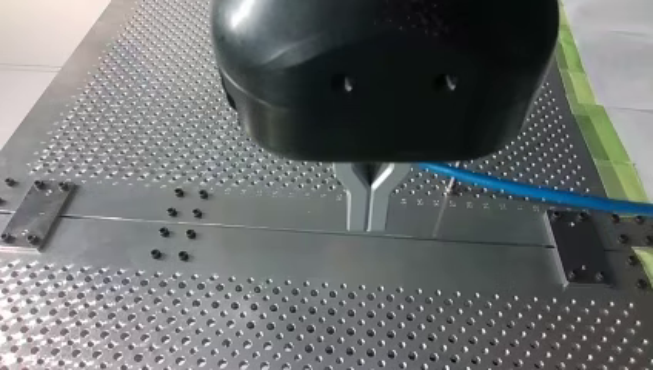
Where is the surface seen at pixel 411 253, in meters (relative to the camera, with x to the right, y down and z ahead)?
(0.090, 0.061, 0.526)

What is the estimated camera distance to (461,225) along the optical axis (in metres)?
0.55

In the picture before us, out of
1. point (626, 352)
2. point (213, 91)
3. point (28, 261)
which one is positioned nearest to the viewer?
point (626, 352)

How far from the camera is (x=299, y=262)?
51.5cm

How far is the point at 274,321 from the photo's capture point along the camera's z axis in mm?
470

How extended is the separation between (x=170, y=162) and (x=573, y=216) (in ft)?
1.66

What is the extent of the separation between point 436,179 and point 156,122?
39.5 cm

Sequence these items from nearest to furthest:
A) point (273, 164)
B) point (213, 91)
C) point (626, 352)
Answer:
point (626, 352), point (273, 164), point (213, 91)

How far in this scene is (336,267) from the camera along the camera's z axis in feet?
1.68

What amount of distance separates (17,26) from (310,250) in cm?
71.7

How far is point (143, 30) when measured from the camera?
0.81m

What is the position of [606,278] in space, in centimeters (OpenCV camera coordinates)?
(29.4, 8.4, 50.4)

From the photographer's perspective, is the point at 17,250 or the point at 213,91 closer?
the point at 17,250

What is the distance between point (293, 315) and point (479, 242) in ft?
0.75

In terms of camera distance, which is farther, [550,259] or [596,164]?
[596,164]

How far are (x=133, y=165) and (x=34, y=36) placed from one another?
410 mm

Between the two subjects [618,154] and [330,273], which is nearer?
[330,273]

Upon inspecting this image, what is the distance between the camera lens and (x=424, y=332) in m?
0.47

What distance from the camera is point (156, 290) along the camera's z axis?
0.49m

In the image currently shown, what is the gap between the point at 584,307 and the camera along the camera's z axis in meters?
0.49

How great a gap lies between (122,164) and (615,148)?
0.66 m

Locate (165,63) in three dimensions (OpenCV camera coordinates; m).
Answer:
(-0.266, -0.217, 0.752)

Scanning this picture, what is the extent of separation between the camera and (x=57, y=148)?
24.54 inches
